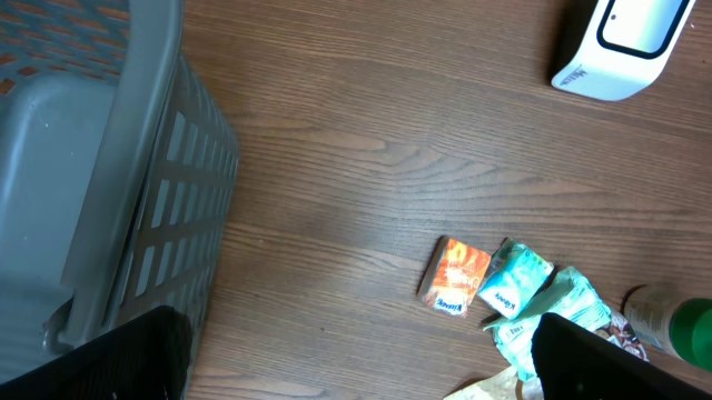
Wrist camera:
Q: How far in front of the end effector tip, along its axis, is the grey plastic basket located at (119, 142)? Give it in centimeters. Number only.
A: 4.1
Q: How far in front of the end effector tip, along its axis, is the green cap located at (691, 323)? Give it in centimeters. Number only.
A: 18.1
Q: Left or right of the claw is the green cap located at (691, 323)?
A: right
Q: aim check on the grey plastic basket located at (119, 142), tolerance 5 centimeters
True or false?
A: false
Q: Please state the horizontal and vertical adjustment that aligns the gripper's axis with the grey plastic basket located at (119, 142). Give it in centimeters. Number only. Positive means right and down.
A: [-7.6, -3.8]
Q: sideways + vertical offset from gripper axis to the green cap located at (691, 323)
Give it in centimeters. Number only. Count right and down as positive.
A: [31.3, 17.9]
